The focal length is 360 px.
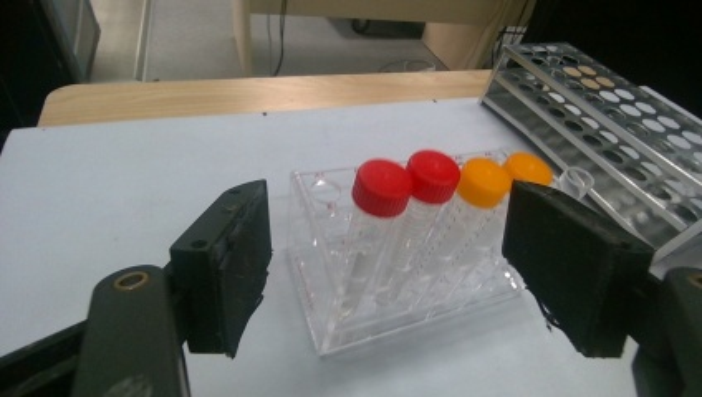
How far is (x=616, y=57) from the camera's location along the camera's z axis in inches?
43.79

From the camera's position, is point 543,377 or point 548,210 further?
point 543,377

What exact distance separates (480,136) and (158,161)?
315 mm

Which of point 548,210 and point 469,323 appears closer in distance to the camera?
point 548,210

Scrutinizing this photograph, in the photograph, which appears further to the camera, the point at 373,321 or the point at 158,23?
the point at 158,23

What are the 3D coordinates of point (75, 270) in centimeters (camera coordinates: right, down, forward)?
(-16.7, 4.4, 21.6)

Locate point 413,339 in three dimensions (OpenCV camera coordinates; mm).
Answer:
(38, 87, 221)

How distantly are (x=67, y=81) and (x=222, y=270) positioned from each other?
1.486m

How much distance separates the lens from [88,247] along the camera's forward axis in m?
0.228

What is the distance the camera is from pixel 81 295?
0.678ft

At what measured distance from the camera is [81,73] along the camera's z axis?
125.8 centimetres

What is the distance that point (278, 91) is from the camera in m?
0.425

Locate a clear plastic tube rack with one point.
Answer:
(396, 305)

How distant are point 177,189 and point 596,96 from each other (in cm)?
37.7

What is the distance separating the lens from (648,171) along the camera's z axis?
297mm

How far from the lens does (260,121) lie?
346 millimetres

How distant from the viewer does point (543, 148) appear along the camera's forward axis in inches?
14.43

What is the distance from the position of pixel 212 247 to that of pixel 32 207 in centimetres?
25.7
